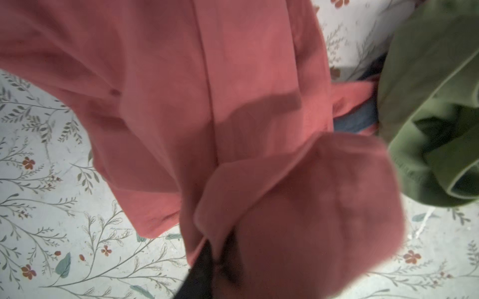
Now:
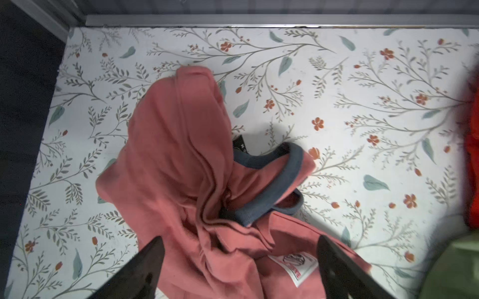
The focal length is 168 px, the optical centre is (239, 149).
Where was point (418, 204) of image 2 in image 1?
[350, 0]
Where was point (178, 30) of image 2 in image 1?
out of view
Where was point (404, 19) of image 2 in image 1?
out of view
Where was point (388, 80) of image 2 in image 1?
out of view
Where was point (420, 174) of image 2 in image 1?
out of view
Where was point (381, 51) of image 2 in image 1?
out of view
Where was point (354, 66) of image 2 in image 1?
out of view
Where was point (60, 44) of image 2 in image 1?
out of view
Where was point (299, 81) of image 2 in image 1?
out of view
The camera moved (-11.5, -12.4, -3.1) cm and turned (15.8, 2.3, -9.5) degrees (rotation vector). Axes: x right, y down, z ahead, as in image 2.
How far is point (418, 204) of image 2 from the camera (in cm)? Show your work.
Same point in image 1: (350, 0)
Lens distortion: small, but non-square pixels can throw off triangulation
Depth by eye ≈ 20.8 cm
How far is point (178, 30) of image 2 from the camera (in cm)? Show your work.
Same point in image 1: out of view, so can't triangulate
Depth by eye ≈ 26.6 cm
